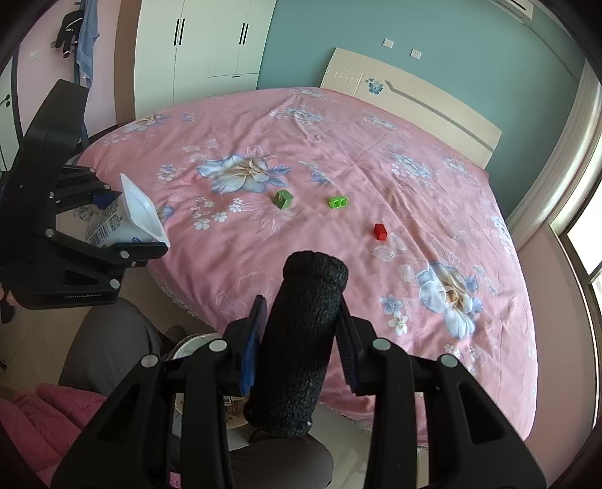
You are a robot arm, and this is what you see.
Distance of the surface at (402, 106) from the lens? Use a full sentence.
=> The distance from the camera to the surface at (402, 106) is 1.686 meters.
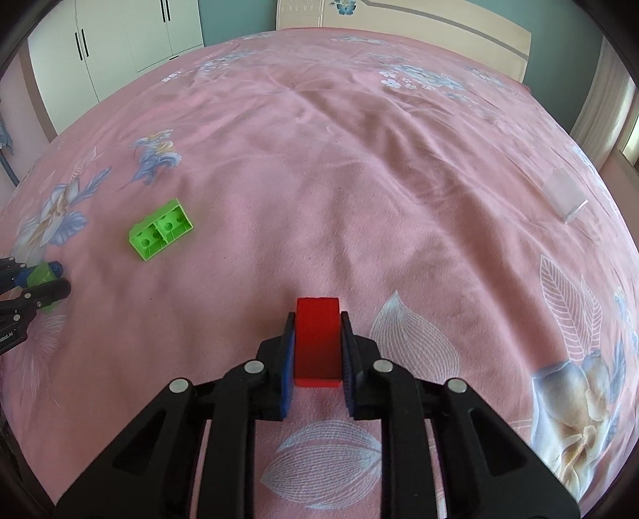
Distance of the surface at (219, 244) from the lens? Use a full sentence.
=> The distance from the camera to the surface at (219, 244) is 0.148 meters.
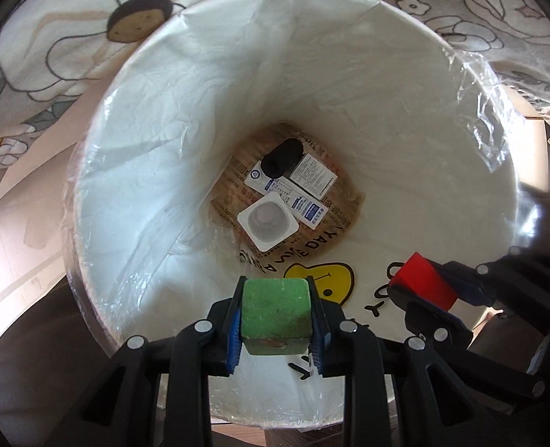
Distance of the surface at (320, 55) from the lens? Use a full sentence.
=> The distance from the camera to the surface at (320, 55) is 0.104 meters.
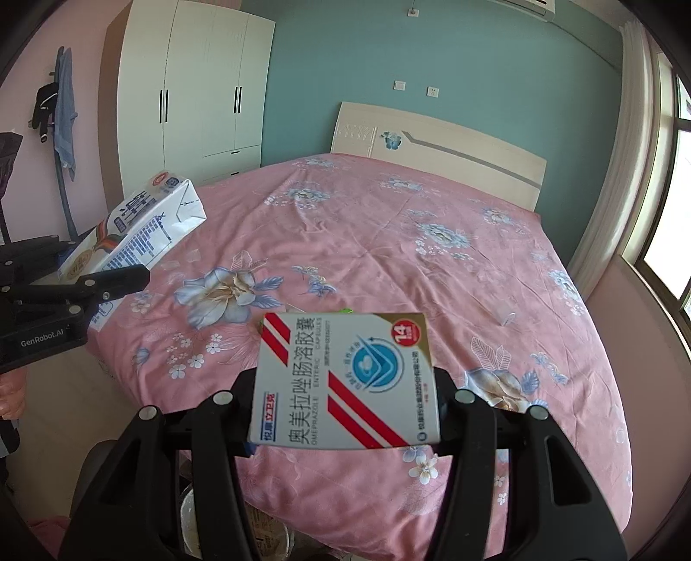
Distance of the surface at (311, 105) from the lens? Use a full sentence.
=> The distance from the camera to the surface at (311, 105) is 2.078 meters.
